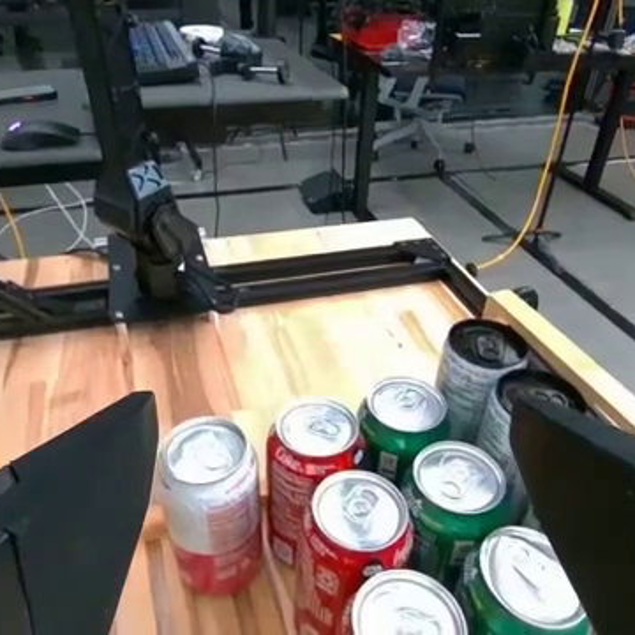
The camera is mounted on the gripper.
How much should the hand move in the plane normal to the approach direction to point right at the silver lid at (x=403, y=605)? [centimeters] Digits only. Use signs: + is left and up.
=> -4, -17
What's the fingertip-to-target distance if the target is the red cola can at (x=313, y=438)? [centimeters] Digits only.
=> 26
How much reach is still needed along the approach axis to get level with the silver lid at (x=403, y=605)? [centimeters] Digits only.
=> 11
